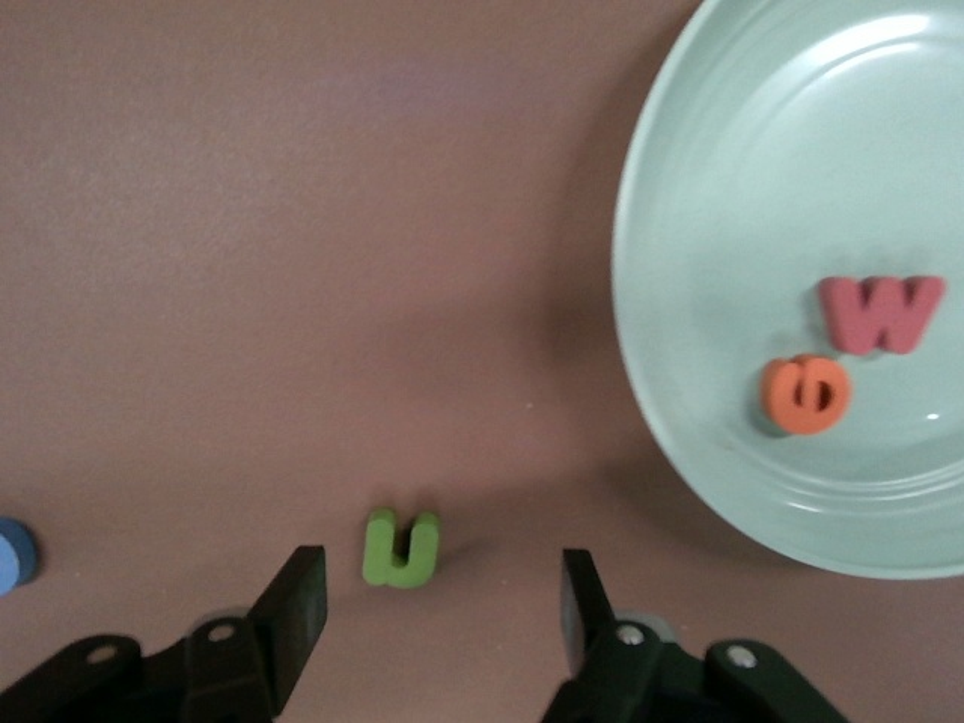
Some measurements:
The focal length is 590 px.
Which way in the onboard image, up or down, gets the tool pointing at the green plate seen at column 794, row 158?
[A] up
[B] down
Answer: A
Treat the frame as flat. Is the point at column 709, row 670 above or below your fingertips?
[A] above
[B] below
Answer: B
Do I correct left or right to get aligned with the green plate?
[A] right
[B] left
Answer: A
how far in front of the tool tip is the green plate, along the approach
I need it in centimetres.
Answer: 2.0cm
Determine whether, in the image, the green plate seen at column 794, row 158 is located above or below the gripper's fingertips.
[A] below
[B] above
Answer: B
